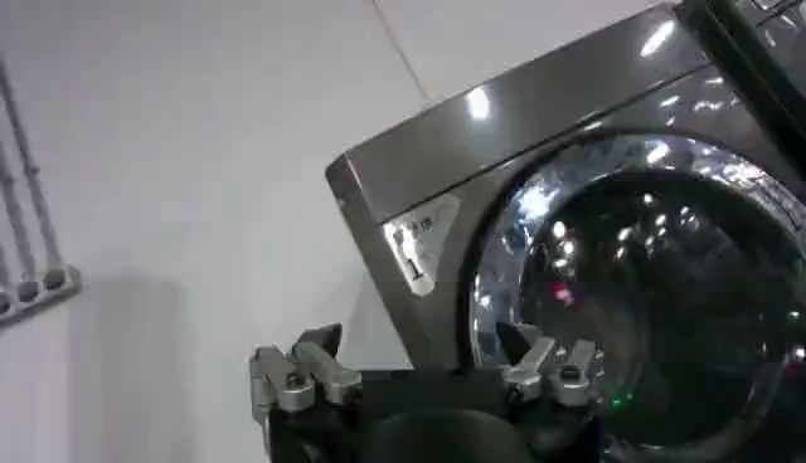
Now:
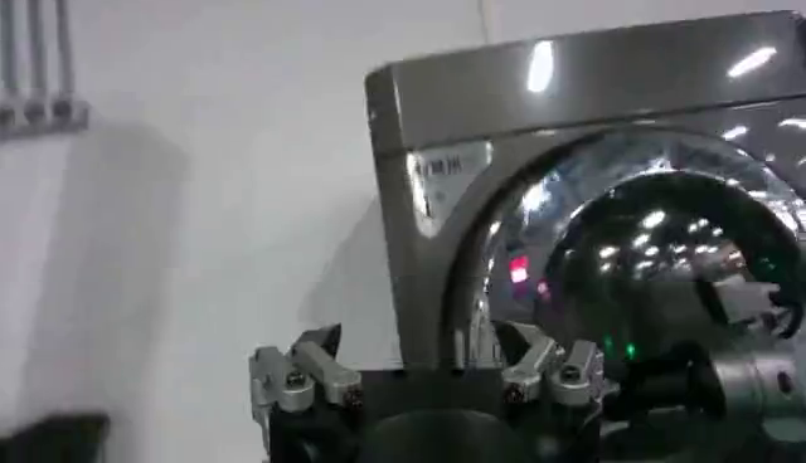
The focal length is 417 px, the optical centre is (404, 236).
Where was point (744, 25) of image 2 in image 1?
[633, 22]
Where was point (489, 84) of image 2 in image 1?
[436, 141]
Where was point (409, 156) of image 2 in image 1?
[385, 228]
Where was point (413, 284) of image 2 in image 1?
[428, 345]
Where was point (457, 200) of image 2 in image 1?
[441, 252]
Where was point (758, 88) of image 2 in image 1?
[671, 68]
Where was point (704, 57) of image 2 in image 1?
[614, 57]
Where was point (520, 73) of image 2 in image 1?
[465, 121]
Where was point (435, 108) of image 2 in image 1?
[394, 177]
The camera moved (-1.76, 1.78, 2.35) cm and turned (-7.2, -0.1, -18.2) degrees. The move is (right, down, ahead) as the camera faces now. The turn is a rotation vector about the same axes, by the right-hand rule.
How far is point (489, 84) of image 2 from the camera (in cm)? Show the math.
Same point in image 1: (436, 141)
Lens distortion: small
Without the rotation = (436, 141) rotated by (7.2, 0.1, 18.2) degrees = (475, 101)
Parallax in y = 101 - 84 = 17 px
Pixels from centre = 101 - 236 = -135 px
Depth = (focal length * move down - pixels from centre * move ahead) / parallax = (417 * 1.78 - (-135) * 2.35) / 17 = (742.26 - (-317.25)) / 17 = 1059.51 / 17 = 62.3 cm
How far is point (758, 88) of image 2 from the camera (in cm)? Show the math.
Same point in image 1: (671, 68)
Lens distortion: small
Without the rotation = (671, 68) rotated by (7.2, 0.1, 18.2) degrees = (734, 104)
Parallax in x = 734 - 758 = -24 px
Pixels from centre = 734 - 404 = 330 px
Depth = (focal length * move right - pixels from centre * move ahead) / parallax = (417 * (-1.76) - 330 * 2.35) / (-24) = (-733.92 - 775.5) / (-24) = -1509.42 / (-24) = 62.9 cm
